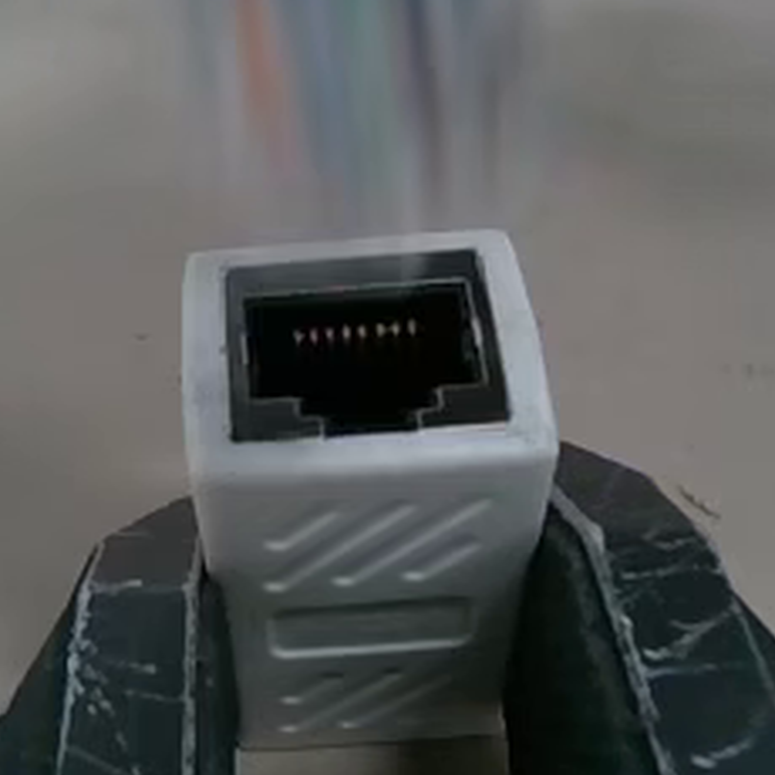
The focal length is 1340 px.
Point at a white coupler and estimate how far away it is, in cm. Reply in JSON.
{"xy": [365, 480], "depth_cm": 7.7}
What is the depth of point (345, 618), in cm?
8.6
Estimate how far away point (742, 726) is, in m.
0.064
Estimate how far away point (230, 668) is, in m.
0.085
